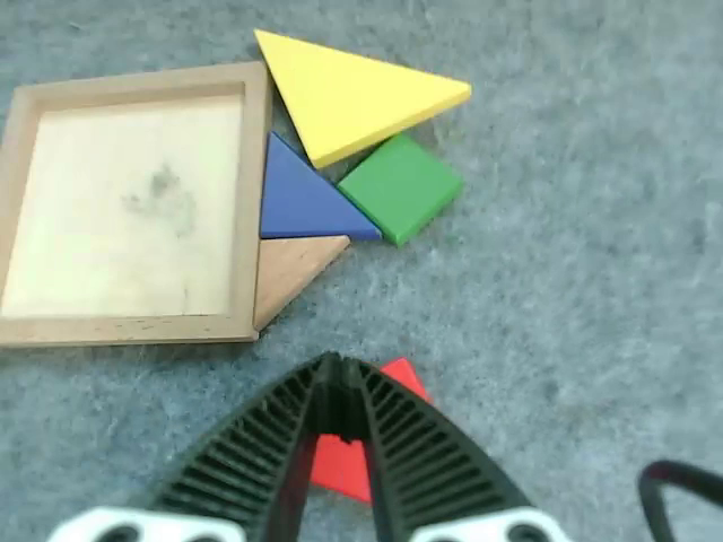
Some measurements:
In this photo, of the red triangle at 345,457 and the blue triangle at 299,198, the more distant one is the blue triangle.
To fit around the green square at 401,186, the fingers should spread 35 mm.
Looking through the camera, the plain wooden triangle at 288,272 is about 189 mm away.
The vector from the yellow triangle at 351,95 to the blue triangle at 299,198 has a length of 46 mm.
